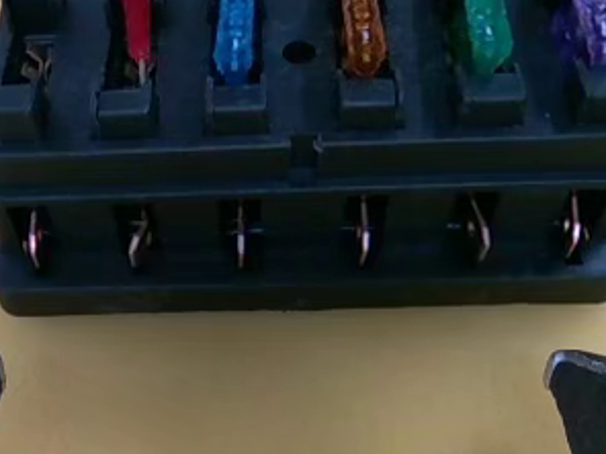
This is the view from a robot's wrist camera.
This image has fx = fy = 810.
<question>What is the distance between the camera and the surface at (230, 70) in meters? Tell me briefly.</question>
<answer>About 0.107 m from the camera.</answer>
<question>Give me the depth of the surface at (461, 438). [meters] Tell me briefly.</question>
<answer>Maybe 0.111 m.</answer>
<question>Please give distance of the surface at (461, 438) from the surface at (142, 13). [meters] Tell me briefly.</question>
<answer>The distance is about 0.072 m.</answer>
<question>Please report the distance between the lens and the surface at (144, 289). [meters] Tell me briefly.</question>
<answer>Its depth is about 0.117 m.</answer>
